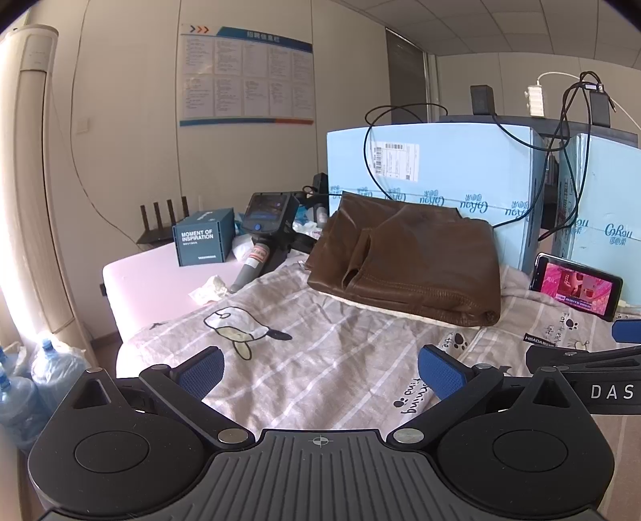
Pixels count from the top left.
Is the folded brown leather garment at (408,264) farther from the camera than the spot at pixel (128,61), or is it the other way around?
spot at pixel (128,61)
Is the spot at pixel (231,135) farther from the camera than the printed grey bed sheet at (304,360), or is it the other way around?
spot at pixel (231,135)
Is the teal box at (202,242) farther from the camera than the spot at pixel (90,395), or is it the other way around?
teal box at (202,242)
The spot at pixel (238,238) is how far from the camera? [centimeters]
68.9
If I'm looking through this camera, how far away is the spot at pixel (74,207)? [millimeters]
1187
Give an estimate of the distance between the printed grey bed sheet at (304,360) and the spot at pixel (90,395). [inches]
9.1
